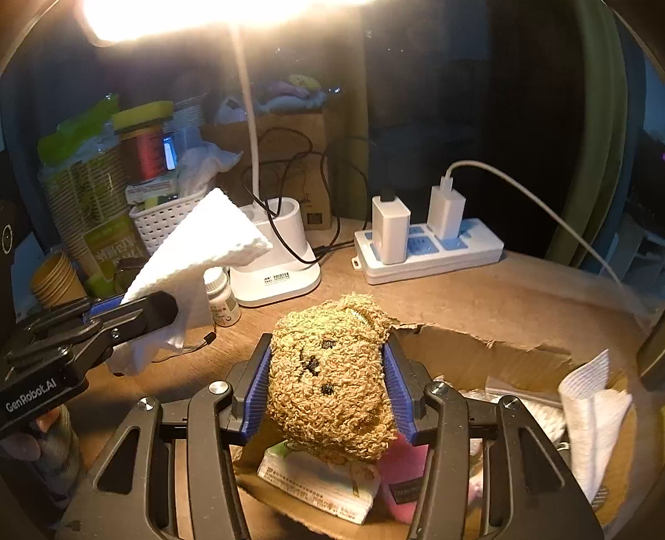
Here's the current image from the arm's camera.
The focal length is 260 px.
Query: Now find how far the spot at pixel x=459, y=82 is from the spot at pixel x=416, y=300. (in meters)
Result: 0.446 m
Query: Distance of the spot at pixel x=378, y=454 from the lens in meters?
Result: 0.079 m
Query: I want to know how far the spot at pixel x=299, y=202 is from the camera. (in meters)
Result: 0.328 m
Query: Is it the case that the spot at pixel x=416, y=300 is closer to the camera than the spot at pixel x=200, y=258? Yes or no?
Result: no
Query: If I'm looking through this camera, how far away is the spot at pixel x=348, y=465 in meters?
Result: 0.110 m
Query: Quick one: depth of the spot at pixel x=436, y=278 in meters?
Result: 0.277 m
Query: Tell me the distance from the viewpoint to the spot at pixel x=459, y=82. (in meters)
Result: 0.353 m
